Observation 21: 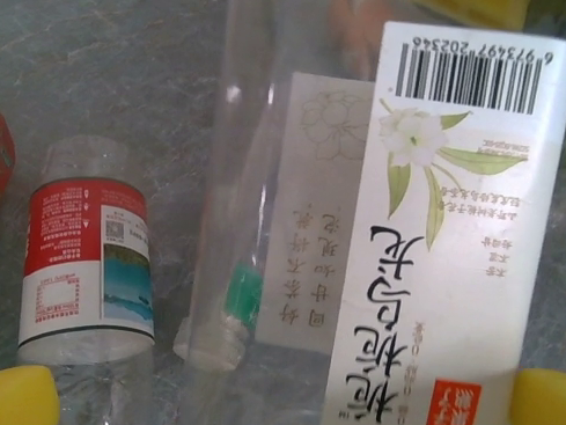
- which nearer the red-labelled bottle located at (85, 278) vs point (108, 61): red-labelled bottle located at (85, 278)
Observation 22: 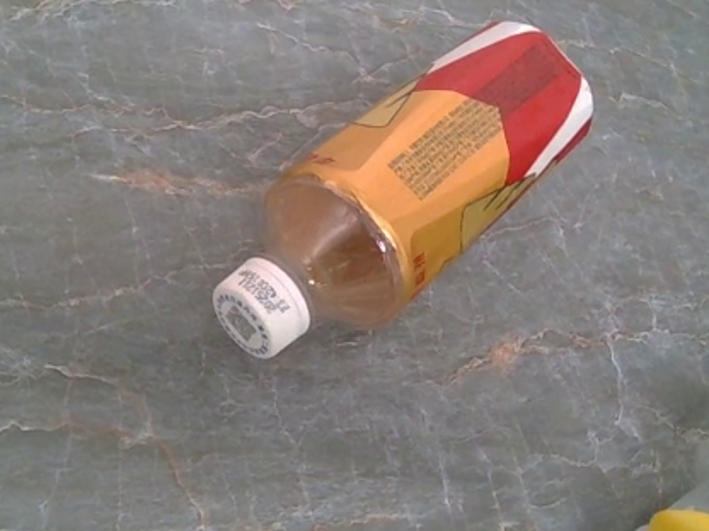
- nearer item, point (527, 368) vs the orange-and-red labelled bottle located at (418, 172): orange-and-red labelled bottle located at (418, 172)
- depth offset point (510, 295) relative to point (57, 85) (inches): 1.9
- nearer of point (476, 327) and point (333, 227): point (333, 227)
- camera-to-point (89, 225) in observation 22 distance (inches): 9.6
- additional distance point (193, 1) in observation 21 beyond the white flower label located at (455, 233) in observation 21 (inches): 15.1
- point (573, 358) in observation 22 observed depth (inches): 12.2
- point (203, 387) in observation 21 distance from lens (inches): 10.6
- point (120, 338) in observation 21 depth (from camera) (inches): 8.8
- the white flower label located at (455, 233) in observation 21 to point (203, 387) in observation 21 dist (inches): 8.9
